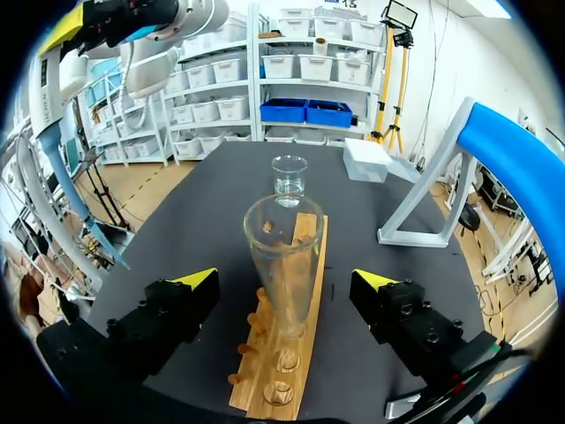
The spot at x=301, y=123 is at a depth of 1.6 m.
The spot at x=311, y=67 is at a depth of 1.2 m.
The spot at x=290, y=363 lies at roughly 0.1 m from the camera.
As the crow flies, the spot at x=184, y=197 to the spot at x=301, y=123 is 1.5 m.
The camera's distance to the spot at x=169, y=126 comes out to 1.8 m.
The depth of the spot at x=184, y=197 is 0.4 m.
The estimated depth of the spot at x=153, y=241 from the camera is 0.3 m.
